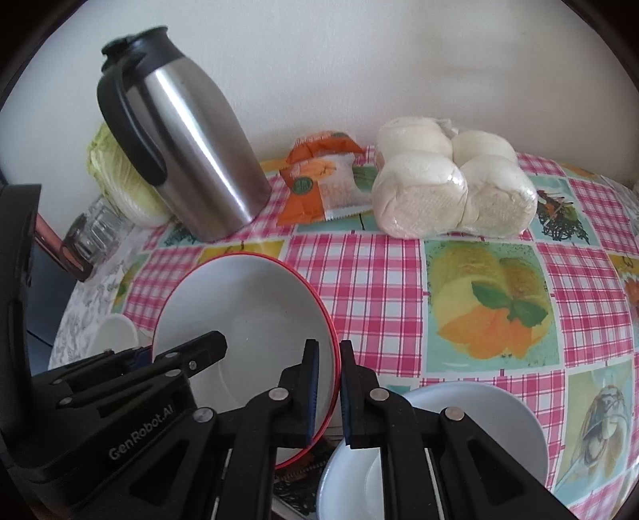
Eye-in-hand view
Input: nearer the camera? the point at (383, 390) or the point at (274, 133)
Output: That's the point at (383, 390).
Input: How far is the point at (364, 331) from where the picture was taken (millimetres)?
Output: It's roughly 176mm from the lens.
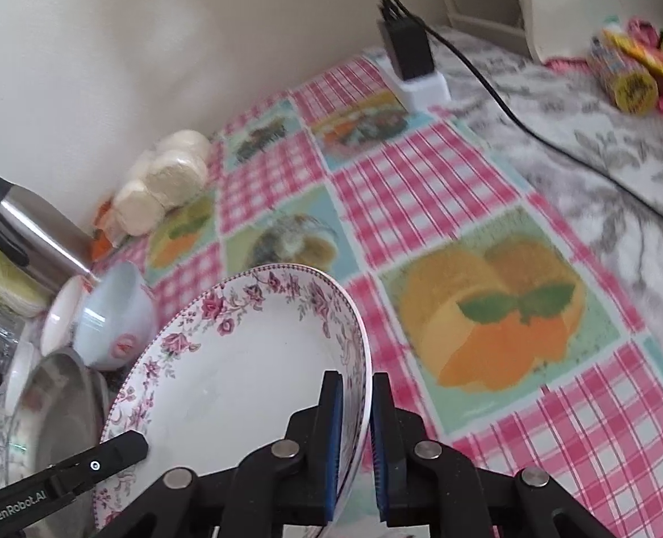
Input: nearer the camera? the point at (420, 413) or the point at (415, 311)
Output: That's the point at (420, 413).
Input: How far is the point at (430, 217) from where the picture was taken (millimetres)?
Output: It's roughly 247mm from the lens.
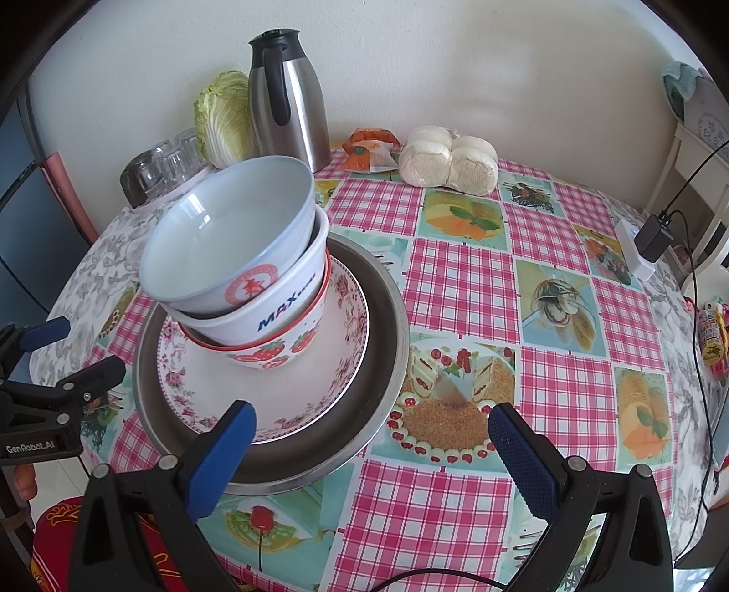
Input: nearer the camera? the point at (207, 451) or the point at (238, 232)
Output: That's the point at (207, 451).
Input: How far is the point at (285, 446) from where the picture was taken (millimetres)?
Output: It's roughly 158mm from the lens.
